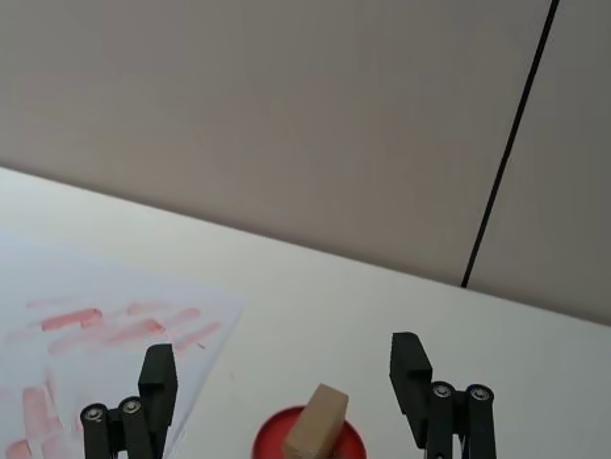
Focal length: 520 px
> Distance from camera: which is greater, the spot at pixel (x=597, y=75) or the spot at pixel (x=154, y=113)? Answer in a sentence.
Between the spot at pixel (x=154, y=113) and the spot at pixel (x=597, y=75), the one that lies farther from the camera is the spot at pixel (x=154, y=113).
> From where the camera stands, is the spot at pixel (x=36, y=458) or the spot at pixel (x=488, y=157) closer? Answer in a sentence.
Looking at the spot at pixel (x=36, y=458) and the spot at pixel (x=488, y=157), the camera sits closer to the spot at pixel (x=36, y=458).
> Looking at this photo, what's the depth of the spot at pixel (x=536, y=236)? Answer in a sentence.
The spot at pixel (x=536, y=236) has a depth from the camera of 45 cm.
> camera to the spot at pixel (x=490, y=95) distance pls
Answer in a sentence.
The depth of the spot at pixel (x=490, y=95) is 40 cm.
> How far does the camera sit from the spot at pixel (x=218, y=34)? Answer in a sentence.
The image puts the spot at pixel (x=218, y=34) at a depth of 41 cm.
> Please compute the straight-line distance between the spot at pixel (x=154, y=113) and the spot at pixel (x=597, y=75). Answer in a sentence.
The distance from the spot at pixel (x=154, y=113) to the spot at pixel (x=597, y=75) is 36 cm.
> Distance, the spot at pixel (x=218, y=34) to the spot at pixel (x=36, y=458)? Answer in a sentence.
In the real scene, the spot at pixel (x=218, y=34) and the spot at pixel (x=36, y=458) are separated by 32 cm, point to point.
